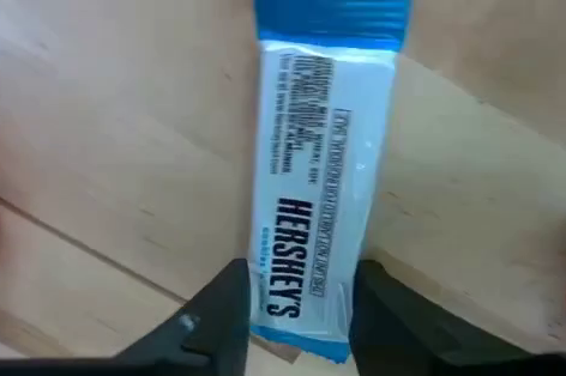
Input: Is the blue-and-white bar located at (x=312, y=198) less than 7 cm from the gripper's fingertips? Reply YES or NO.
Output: YES.
